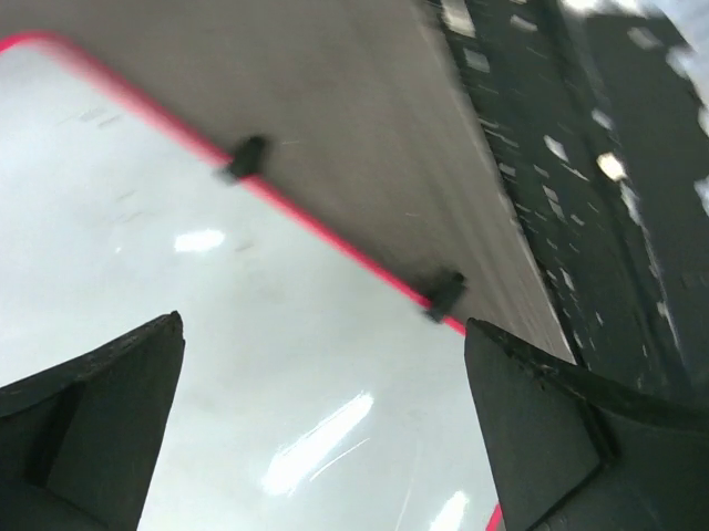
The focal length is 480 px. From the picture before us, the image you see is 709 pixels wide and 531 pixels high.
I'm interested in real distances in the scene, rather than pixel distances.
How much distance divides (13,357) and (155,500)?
110 mm

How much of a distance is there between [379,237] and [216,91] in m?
0.144

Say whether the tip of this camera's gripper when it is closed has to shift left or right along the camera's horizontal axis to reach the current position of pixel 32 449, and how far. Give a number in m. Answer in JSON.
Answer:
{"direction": "left", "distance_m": 0.039}

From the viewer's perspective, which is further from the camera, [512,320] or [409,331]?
[512,320]

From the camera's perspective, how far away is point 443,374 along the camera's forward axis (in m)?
0.322

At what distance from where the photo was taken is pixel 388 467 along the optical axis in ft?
0.984

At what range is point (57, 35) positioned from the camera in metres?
0.302

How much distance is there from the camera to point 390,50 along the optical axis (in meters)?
0.277

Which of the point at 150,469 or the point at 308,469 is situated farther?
the point at 308,469

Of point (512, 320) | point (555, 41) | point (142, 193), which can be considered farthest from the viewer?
point (512, 320)

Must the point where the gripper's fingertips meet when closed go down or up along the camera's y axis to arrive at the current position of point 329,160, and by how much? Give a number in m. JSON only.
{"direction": "up", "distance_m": 0.087}

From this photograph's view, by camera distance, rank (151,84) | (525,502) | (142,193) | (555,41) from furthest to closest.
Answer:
(151,84)
(142,193)
(555,41)
(525,502)

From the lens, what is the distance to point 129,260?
274 millimetres

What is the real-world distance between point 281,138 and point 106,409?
245 millimetres

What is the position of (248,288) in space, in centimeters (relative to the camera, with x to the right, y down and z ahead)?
(-6.6, 1.4, 29.3)

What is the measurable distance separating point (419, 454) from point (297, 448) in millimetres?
80

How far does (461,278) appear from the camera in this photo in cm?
33.4

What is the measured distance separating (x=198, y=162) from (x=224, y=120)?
37mm

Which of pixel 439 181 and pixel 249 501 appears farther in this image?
pixel 439 181

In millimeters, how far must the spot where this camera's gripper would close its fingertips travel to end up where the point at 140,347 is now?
56

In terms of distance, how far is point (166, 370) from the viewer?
0.130 m

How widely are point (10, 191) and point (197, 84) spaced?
0.128 meters

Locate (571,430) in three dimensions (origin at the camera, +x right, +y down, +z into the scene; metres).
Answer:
(0.038, 0.029, 0.085)

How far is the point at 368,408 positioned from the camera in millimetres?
303

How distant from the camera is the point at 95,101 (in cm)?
28.4

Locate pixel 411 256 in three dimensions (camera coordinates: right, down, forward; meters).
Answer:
(0.039, -0.007, 0.339)

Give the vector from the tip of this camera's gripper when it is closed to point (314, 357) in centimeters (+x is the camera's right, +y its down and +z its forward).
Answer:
(-1.5, 3.9, 14.9)
